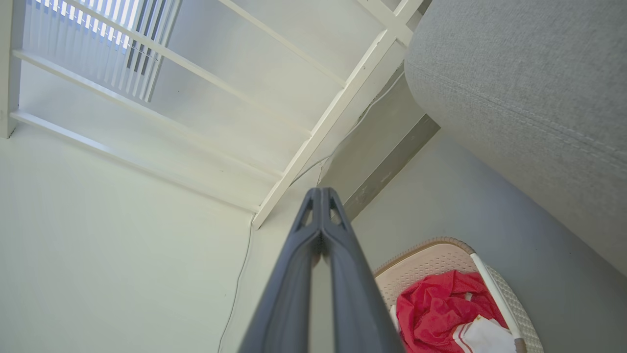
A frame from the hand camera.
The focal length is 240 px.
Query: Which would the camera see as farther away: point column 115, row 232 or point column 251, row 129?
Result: Point column 251, row 129.
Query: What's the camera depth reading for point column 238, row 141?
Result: 1.008m.
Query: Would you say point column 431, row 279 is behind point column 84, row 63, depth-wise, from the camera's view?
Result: No.
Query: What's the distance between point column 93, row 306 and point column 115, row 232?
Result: 0.235m.
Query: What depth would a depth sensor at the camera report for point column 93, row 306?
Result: 0.723m.
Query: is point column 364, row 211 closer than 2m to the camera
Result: Yes.
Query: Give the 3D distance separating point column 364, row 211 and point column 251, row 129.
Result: 0.592m.
